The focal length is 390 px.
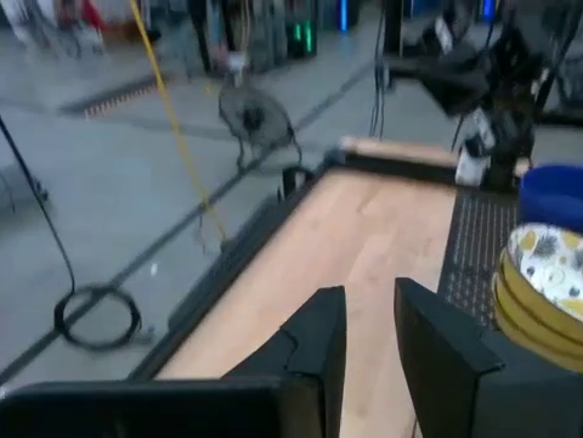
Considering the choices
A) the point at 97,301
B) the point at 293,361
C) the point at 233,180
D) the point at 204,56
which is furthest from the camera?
the point at 204,56

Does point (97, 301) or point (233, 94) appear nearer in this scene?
point (97, 301)

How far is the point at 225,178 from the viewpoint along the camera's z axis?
267.9 cm

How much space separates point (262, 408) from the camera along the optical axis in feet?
0.12

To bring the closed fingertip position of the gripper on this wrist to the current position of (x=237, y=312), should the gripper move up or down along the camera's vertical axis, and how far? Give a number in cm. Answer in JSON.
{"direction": "down", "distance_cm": 11.6}

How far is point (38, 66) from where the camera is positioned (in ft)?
17.60

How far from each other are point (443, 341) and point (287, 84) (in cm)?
448.4

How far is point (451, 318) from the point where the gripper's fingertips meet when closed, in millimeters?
34

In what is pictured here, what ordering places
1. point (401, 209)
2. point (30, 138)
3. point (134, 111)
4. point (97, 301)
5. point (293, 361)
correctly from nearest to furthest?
point (293, 361), point (401, 209), point (97, 301), point (30, 138), point (134, 111)

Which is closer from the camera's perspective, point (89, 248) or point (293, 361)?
point (293, 361)

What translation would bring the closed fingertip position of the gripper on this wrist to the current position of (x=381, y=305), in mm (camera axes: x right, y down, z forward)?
(113, 108, 458)

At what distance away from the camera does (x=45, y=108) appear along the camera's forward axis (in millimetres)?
4018

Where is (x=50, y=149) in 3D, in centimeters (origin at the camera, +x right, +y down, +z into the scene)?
(-187.2, -54.5, 323.9)

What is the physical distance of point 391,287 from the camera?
0.59m

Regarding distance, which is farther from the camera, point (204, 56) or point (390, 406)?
point (204, 56)

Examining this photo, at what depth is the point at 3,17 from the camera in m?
5.32

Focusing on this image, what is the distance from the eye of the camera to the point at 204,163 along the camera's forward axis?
2862 millimetres

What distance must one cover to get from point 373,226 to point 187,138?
110.15 inches

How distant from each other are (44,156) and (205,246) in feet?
6.10

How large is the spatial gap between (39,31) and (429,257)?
20.861ft

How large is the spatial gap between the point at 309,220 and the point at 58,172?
274.9 centimetres

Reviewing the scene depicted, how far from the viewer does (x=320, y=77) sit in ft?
14.60

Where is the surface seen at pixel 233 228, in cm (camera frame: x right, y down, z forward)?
(-31.5, 5.1, 222.8)

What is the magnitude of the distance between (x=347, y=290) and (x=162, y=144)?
2888 mm

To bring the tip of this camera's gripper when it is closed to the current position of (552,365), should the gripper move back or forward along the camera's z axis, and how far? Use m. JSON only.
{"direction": "back", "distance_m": 0.052}

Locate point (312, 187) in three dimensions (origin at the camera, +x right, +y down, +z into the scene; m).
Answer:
(0.047, -0.066, 0.841)

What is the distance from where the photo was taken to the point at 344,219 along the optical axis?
2.460ft
